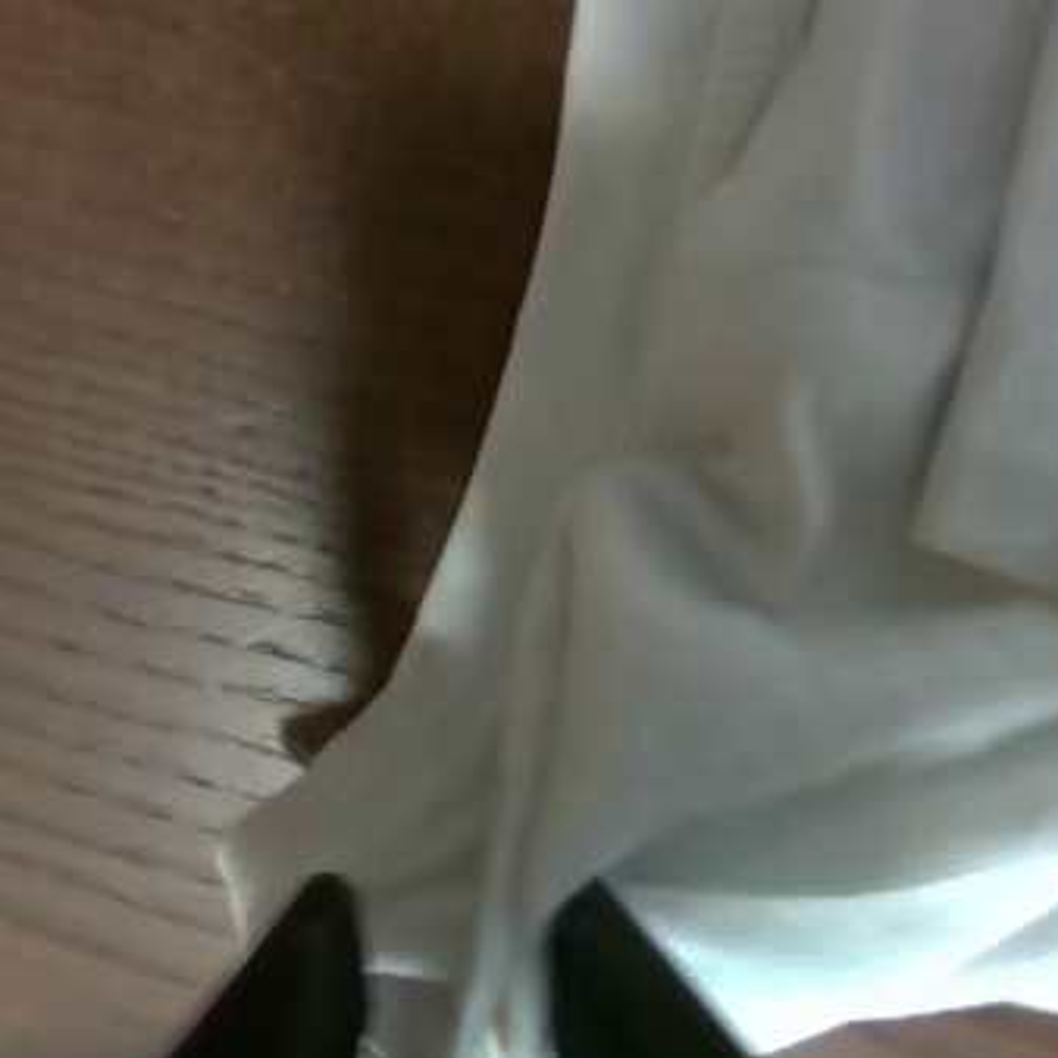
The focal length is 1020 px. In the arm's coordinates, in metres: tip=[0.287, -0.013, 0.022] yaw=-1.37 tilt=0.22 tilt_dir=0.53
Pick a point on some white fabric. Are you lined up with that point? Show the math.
White fabric: at (931, 793)
Spot straight below the gripper: (462, 806)
Gap right in the picture ~ 0.049 m
Gap up in the picture ~ 0.007 m
Picture right, in the arm's axes = (cos(yaw), sin(yaw)) = (cos(-1.37), sin(-1.37)) = (0.199, -0.980)
Picture up, in the arm's axes = (-sin(yaw), cos(yaw)) = (0.980, 0.199)
Move = gap right * picture right + gap up * picture up = 0.049 * (0.199, -0.980) + 0.007 * (0.980, 0.199) = (0.017, -0.047) m
New position = tip + move = (0.287, -0.013) + (0.017, -0.047) = (0.304, -0.060) m
Distance to move = sqrt(0.017**2 + (-0.047)**2) = 0.050 m
Lined up (within 0.02 m)? 0.050 >= 0.02, so no
